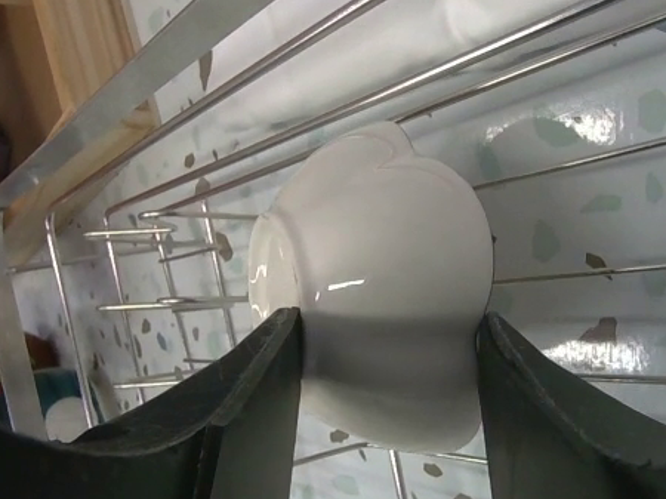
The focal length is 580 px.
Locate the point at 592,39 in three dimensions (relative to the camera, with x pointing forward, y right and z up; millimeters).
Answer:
(162, 76, 61)

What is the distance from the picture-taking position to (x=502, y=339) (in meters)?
0.12

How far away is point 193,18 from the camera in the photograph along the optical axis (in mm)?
120

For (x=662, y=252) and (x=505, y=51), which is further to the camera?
(x=505, y=51)

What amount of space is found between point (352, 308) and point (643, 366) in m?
0.10

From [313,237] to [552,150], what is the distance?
0.09 meters

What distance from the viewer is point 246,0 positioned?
0.372 feet

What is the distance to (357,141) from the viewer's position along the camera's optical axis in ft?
0.54

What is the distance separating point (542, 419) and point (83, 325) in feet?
1.84

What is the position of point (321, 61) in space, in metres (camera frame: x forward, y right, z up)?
(0.223, -0.004, 0.071)

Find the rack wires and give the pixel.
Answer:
[207,33]

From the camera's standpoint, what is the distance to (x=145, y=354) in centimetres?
46.8

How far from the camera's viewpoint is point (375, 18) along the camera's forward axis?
0.20 m

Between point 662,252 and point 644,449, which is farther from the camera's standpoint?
point 662,252

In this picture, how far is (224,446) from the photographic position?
8.2 centimetres

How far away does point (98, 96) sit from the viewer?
0.16m

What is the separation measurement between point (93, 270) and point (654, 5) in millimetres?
485
